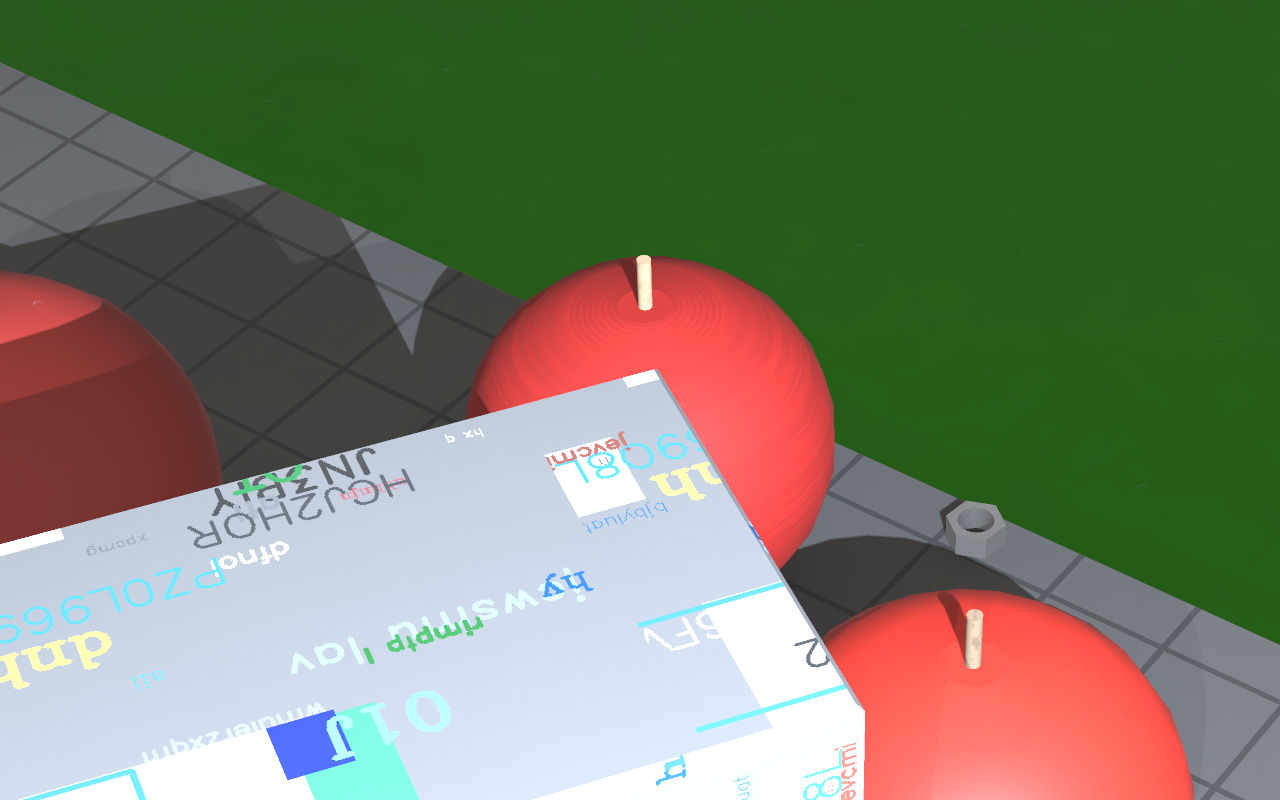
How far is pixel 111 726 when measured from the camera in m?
0.395

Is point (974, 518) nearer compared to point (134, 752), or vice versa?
point (134, 752)

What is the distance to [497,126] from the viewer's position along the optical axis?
2.305m

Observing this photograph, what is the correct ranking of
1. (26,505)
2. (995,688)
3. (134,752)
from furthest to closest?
(26,505), (995,688), (134,752)

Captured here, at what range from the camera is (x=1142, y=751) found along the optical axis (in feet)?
1.768

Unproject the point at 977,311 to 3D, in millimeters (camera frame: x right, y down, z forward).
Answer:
(203, -53, 2147)

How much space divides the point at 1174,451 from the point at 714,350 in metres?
1.467

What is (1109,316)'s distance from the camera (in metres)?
2.140

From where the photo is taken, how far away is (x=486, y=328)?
0.707 meters

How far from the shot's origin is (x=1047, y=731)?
0.532m

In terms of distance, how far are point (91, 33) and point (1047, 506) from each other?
0.776 m

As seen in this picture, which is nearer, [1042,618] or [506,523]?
[506,523]

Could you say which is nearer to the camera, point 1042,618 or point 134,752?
point 134,752

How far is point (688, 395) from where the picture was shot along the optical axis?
23.77 inches

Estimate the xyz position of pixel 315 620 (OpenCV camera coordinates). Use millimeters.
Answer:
(-37, 25, 407)

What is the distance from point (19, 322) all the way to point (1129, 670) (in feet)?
0.632

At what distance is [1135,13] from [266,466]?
1771 mm

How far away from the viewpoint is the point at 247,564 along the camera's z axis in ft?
1.359

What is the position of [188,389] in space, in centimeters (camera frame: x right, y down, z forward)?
(-7.8, -0.2, 61.2)

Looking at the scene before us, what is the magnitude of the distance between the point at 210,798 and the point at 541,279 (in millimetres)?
1800

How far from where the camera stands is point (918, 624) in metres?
0.549

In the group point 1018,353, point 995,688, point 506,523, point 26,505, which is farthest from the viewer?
point 1018,353

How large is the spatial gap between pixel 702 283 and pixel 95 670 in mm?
237
